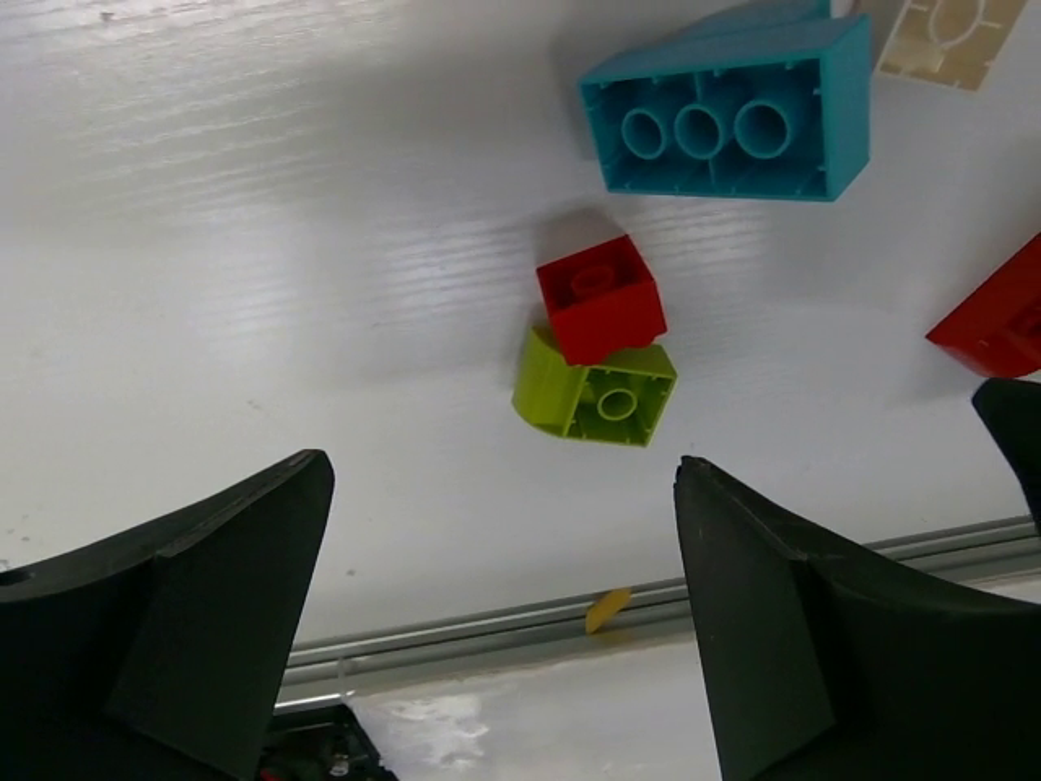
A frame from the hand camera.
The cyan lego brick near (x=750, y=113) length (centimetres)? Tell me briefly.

Approximately 6.5 cm.

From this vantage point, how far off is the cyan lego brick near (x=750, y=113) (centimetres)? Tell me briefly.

About 13.9 cm from the camera.

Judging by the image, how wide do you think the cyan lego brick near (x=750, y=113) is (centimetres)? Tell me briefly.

Somewhere near 3.6 cm.

